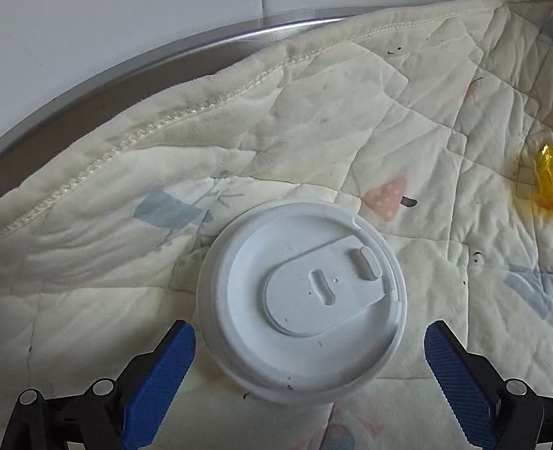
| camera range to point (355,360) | 10.7 cm. |
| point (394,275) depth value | 12.4 cm. |
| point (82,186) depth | 7.7 cm. |
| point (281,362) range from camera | 10.4 cm. |
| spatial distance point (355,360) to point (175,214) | 9.0 cm. |
